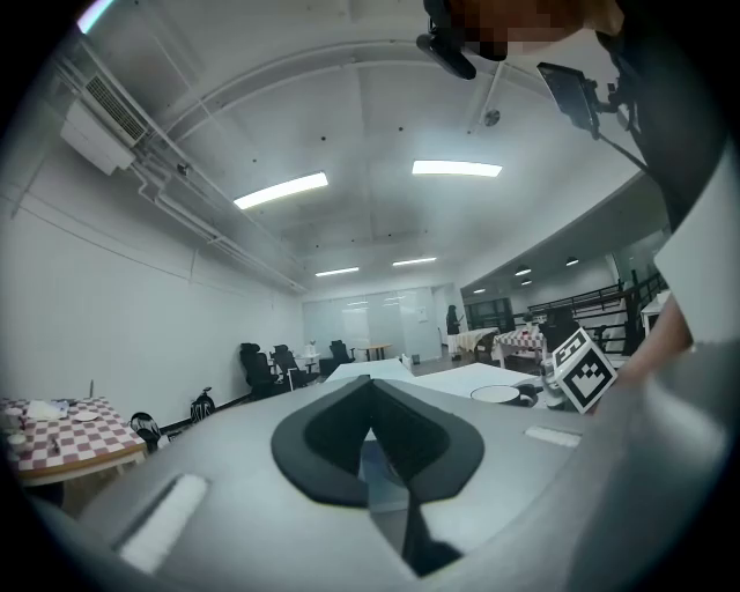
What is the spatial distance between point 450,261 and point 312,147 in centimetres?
568.2

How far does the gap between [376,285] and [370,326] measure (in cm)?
146.2

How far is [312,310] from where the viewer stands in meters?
6.05

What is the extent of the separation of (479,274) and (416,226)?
7.832 ft

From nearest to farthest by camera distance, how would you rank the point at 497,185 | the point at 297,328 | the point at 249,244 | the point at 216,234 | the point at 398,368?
the point at 398,368, the point at 216,234, the point at 497,185, the point at 249,244, the point at 297,328

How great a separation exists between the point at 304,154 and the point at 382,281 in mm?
4536

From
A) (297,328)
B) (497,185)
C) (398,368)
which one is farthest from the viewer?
(297,328)

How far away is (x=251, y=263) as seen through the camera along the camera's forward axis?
3.34 m

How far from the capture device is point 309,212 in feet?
11.75

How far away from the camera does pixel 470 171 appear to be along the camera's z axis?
5.736ft

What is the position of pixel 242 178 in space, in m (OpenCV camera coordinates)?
(-2.168, -1.961, 2.264)

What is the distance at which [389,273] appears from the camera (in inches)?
242.45

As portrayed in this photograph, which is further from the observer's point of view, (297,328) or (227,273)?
(297,328)

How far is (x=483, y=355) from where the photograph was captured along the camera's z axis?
4007 millimetres

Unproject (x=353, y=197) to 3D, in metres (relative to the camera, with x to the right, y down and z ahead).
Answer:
(-0.335, -1.995, 3.335)

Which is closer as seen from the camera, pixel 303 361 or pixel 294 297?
pixel 303 361

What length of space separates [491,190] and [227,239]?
5.33 metres

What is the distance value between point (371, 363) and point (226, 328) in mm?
2880

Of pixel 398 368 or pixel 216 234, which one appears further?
pixel 216 234

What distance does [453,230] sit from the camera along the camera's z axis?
16.696ft

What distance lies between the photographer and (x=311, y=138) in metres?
1.92

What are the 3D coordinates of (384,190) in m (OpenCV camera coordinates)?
(0.304, -2.094, 3.230)

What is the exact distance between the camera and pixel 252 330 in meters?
3.58
